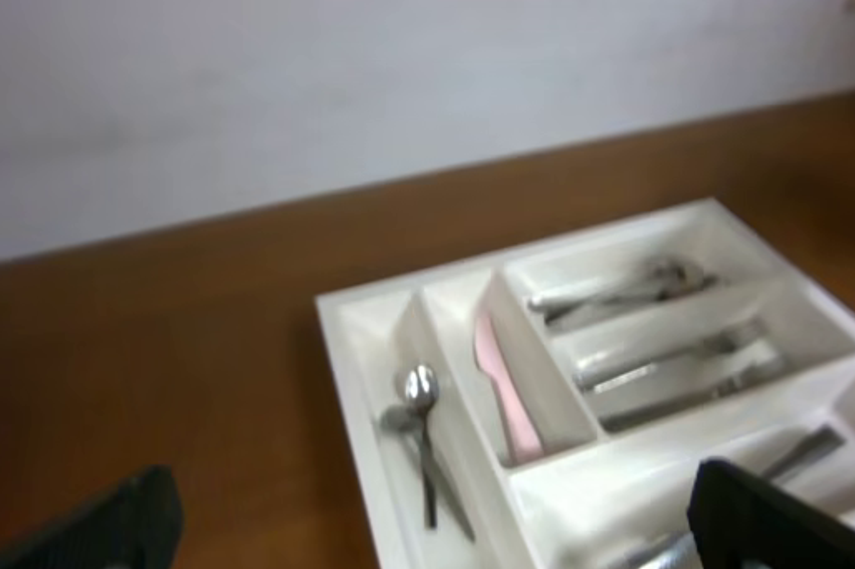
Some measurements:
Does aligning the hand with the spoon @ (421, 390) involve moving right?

Nope

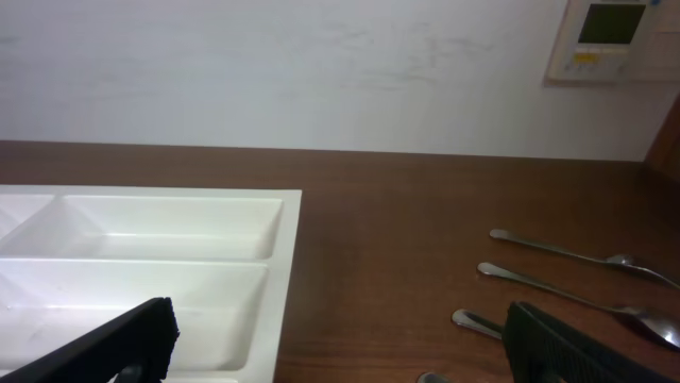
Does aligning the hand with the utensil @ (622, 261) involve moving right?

Yep

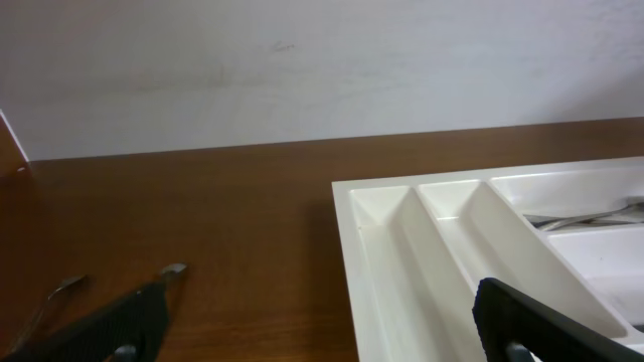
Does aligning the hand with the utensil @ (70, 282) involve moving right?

Nope

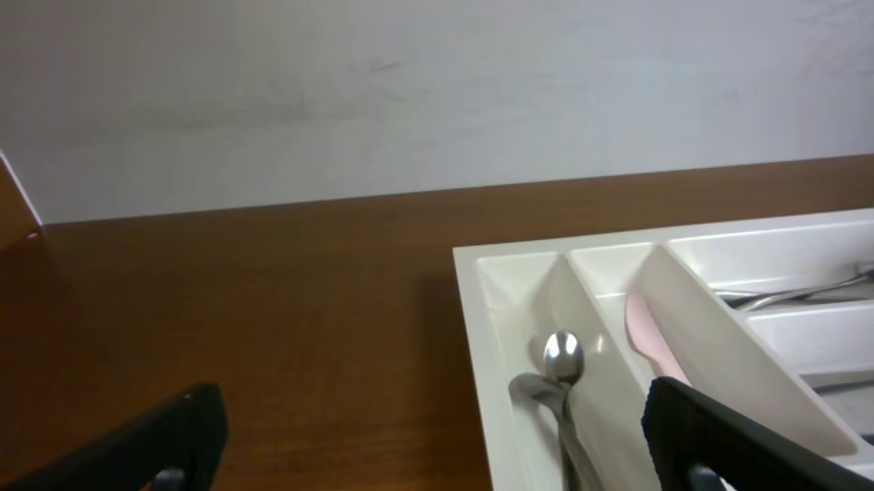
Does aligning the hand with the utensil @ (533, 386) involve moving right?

Yep

